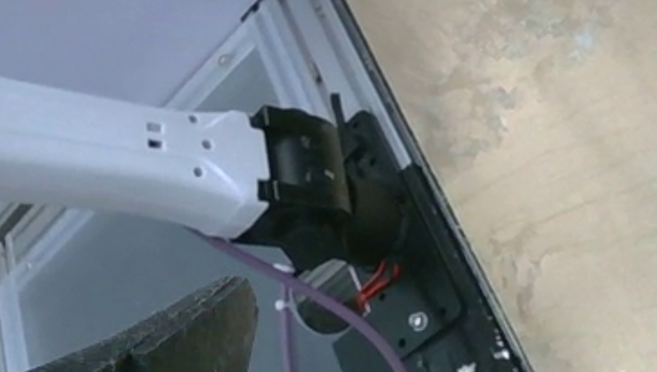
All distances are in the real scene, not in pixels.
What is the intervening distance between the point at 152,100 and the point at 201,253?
19.3 cm

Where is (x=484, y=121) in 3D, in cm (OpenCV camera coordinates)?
(11.5, -4.7, 56.7)

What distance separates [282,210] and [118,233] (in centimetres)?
41.3

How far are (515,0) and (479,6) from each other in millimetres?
33

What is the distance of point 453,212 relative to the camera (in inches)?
22.28

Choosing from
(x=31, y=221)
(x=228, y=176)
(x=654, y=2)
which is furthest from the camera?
(x=31, y=221)

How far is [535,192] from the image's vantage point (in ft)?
1.71

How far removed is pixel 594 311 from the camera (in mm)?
469

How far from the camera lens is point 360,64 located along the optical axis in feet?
2.19

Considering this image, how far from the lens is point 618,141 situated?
485 millimetres

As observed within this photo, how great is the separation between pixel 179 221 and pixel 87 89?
1.298 feet

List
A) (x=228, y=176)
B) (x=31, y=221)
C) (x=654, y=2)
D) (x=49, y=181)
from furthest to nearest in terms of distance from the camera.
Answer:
(x=31, y=221)
(x=654, y=2)
(x=228, y=176)
(x=49, y=181)

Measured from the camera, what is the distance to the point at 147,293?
2.586 feet

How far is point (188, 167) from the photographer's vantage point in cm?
45.1

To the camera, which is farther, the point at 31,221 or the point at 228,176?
the point at 31,221

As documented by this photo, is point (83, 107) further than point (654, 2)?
No

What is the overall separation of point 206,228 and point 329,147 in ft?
0.30

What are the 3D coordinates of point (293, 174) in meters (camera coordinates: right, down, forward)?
(-0.019, -0.007, 0.484)

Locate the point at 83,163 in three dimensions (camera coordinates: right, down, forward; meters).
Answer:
(-0.119, -0.011, 0.423)

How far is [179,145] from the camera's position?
1.492 ft

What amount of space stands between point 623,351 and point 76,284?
0.61 m

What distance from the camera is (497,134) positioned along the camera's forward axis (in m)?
0.56
